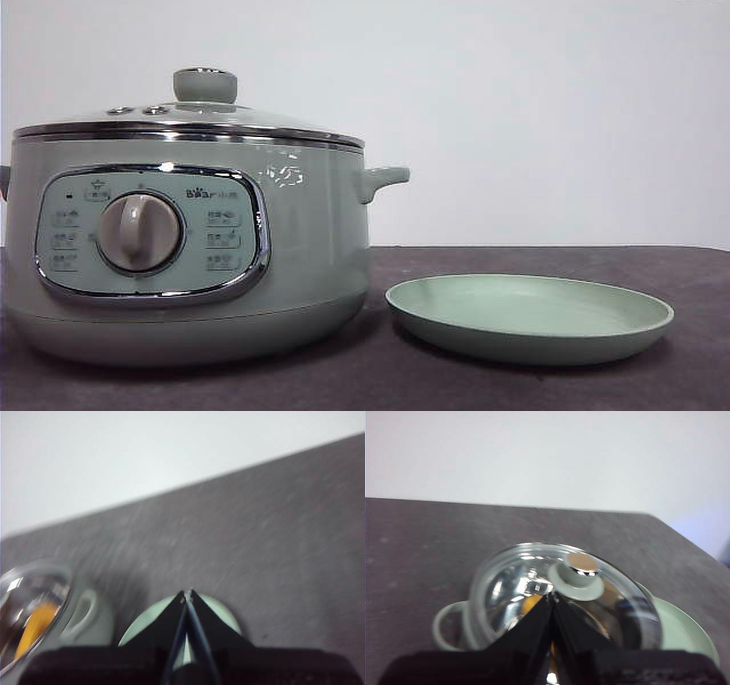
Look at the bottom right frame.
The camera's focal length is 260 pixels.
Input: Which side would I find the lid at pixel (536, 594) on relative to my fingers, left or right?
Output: Left.
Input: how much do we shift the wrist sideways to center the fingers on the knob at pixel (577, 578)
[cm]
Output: Right by 2.8 cm.
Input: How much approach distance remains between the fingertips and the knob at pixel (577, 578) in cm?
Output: 14.1 cm.
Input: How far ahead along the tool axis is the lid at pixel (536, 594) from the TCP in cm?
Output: 22.5 cm.
